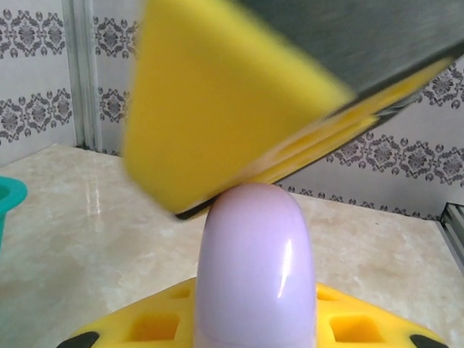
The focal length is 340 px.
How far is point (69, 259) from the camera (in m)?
0.370
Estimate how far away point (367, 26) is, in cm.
4.7
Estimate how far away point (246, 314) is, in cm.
5.2
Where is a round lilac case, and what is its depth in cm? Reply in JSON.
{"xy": [255, 287], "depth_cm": 5.4}
